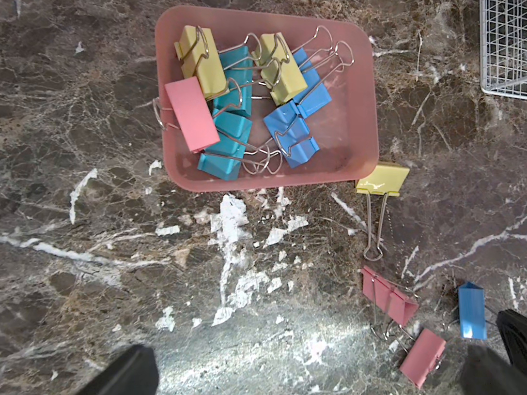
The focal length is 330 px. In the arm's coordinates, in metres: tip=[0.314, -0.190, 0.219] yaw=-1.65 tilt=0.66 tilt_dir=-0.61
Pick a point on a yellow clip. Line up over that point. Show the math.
Yellow clip: at (201, 65)
Where the gripper would land: (224, 260)
Gap right in the image ~ -0.025 m
Gap up in the image ~ 0.147 m
Image right, in the arm's axes = (cos(yaw), sin(yaw)) = (cos(-1.65), sin(-1.65)) = (-0.079, -0.997)
Image up, in the arm's axes = (-sin(yaw), cos(yaw)) = (0.997, -0.079)
Move = gap right * image right + gap up * image up = -0.025 * (-0.079, -0.997) + 0.147 * (0.997, -0.079) = (0.149, 0.013) m
Target = tip + move = (0.314, -0.190) + (0.149, 0.013) = (0.463, -0.177) m
Distance to move = sqrt(0.149**2 + 0.013**2) = 0.150 m
Lined up to begin with (within 0.02 m)? 0.150 >= 0.02, so no
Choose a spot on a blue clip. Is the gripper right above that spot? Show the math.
Blue clip: at (470, 291)
Where the gripper would land: (224, 260)
Gap right in the image ~ 0.269 m
Gap up in the image ~ -0.045 m
Image right, in the arm's axes = (cos(yaw), sin(yaw)) = (cos(-1.65), sin(-1.65)) = (-0.079, -0.997)
Image up, in the arm's axes = (-sin(yaw), cos(yaw)) = (0.997, -0.079)
Move = gap right * image right + gap up * image up = 0.269 * (-0.079, -0.997) + (-0.045) * (0.997, -0.079) = (-0.066, -0.265) m
Target = tip + move = (0.314, -0.190) + (-0.066, -0.265) = (0.248, -0.455) m
Distance to move = sqrt((-0.066)**2 + (-0.265)**2) = 0.273 m
Lined up (within 0.02 m)? 0.273 >= 0.02, so no
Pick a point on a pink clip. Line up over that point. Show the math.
Pink clip: at (185, 96)
Where the gripper would land: (224, 260)
Gap right in the image ~ -0.036 m
Gap up in the image ~ 0.123 m
Image right, in the arm's axes = (cos(yaw), sin(yaw)) = (cos(-1.65), sin(-1.65)) = (-0.079, -0.997)
Image up, in the arm's axes = (-sin(yaw), cos(yaw)) = (0.997, -0.079)
Move = gap right * image right + gap up * image up = -0.036 * (-0.079, -0.997) + 0.123 * (0.997, -0.079) = (0.125, 0.026) m
Target = tip + move = (0.314, -0.190) + (0.125, 0.026) = (0.439, -0.164) m
Distance to move = sqrt(0.125**2 + 0.026**2) = 0.128 m
Lined up to begin with (within 0.02 m)? 0.128 >= 0.02, so no
